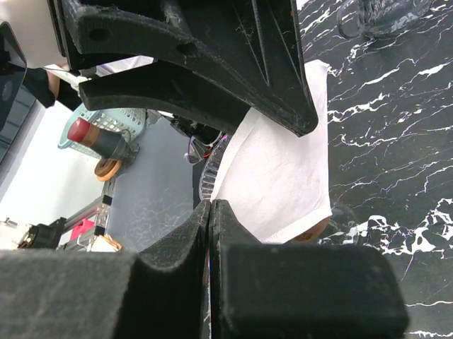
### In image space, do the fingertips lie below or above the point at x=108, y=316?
above

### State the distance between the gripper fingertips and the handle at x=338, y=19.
449 mm

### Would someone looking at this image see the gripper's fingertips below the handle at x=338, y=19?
yes

